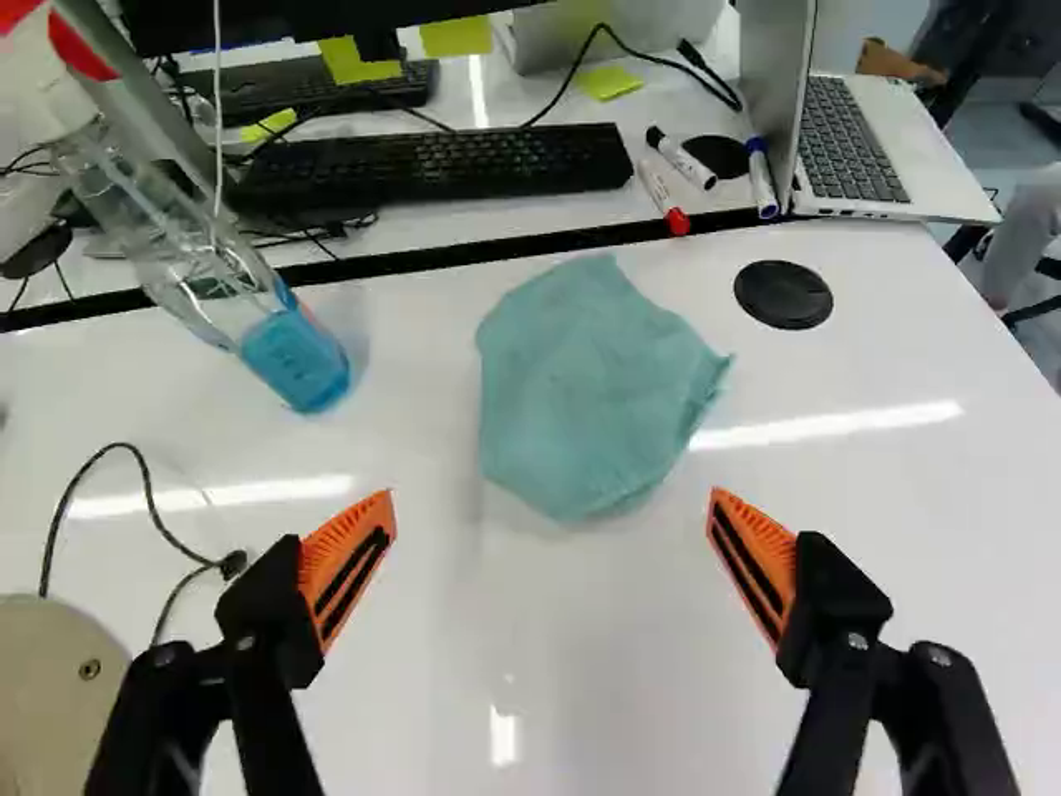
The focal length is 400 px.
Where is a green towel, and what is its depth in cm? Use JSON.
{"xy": [589, 390], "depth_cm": 30.1}
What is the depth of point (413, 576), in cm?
27.9
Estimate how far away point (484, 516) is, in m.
0.30
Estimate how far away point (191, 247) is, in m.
0.22
